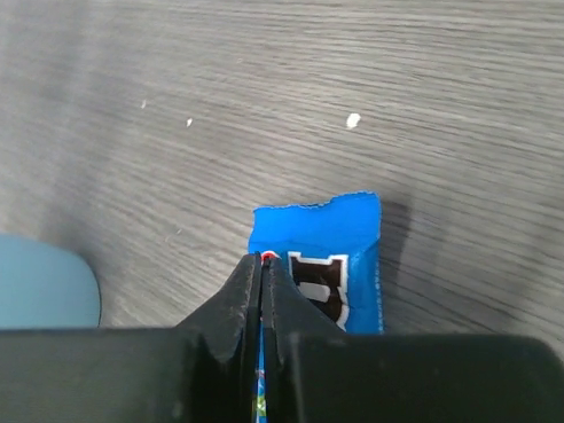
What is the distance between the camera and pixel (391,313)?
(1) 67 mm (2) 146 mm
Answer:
2
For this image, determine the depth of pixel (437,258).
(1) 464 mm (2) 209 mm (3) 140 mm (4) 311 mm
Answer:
3
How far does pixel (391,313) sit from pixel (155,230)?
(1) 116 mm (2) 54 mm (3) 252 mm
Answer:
1
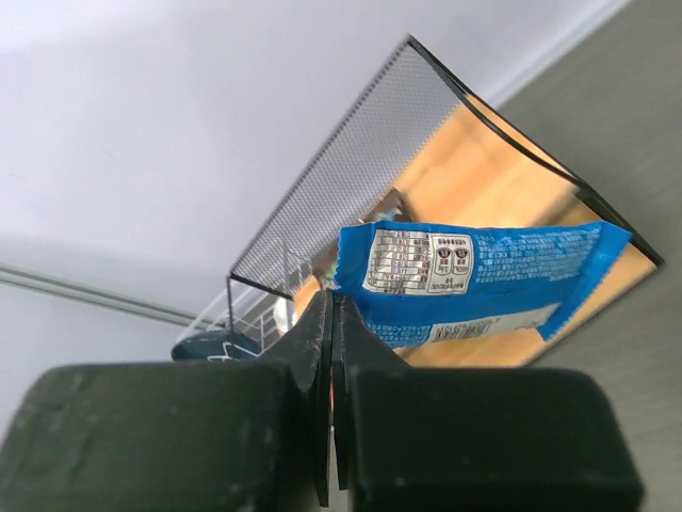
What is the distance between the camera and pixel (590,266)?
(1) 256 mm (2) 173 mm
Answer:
2
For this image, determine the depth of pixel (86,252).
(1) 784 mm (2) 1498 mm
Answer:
1
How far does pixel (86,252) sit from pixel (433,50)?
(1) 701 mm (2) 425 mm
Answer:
1
